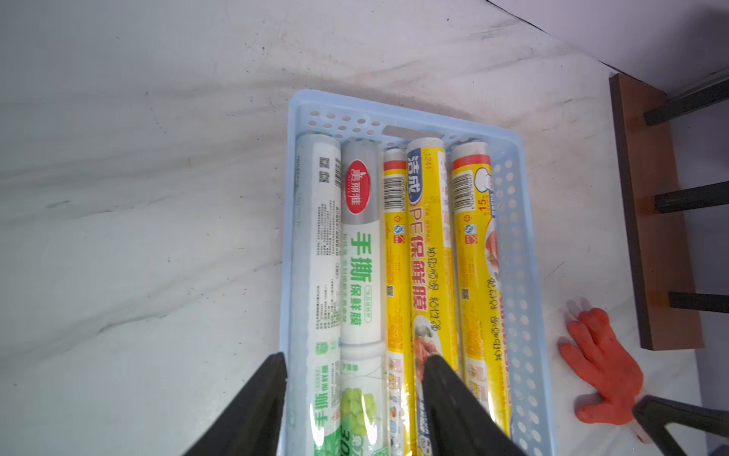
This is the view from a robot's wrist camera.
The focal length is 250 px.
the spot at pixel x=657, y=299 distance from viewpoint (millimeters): 427
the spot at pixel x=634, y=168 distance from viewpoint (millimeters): 463
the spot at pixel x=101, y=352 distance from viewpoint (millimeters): 212
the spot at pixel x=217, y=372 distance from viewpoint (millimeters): 235
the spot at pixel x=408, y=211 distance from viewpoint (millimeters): 268
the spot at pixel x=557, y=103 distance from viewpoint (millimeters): 444
